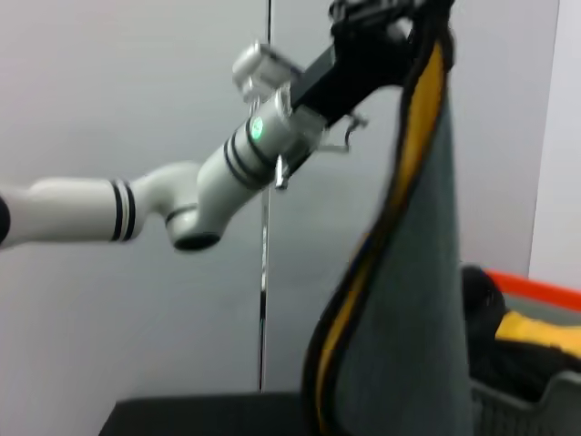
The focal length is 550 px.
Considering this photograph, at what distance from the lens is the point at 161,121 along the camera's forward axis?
0.718 meters

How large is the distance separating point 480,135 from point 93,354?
611mm

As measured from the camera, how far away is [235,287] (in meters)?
0.760

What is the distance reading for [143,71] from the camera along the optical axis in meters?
0.707

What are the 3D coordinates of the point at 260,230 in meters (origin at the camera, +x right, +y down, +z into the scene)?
(-0.040, 0.017, 0.751)

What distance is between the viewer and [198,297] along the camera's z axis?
758 mm

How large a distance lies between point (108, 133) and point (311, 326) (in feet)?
1.233

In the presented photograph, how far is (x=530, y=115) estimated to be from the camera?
0.775 meters

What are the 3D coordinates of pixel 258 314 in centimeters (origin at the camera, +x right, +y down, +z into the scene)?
(-4.5, 13.5, 76.8)

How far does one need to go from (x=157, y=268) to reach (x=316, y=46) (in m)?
0.362

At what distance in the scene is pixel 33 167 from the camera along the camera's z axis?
2.338 feet

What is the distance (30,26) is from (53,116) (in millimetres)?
110

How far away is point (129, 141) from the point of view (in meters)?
0.719

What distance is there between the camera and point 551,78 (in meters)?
0.775
